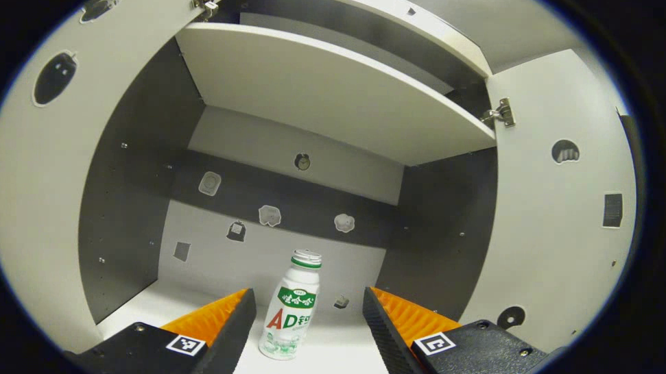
the cabinet at (327, 90) camera range (metres): 0.290
distance from camera to the uncapped yogurt-drink bottle at (289, 304) (metres): 0.227
Euclidean distance the cabinet at (327, 90) to the uncapped yogurt-drink bottle at (289, 304) (metres): 0.331
the surface at (425, 230) camera distance (metres): 0.399
the surface at (429, 78) distance from lens (metres): 0.386
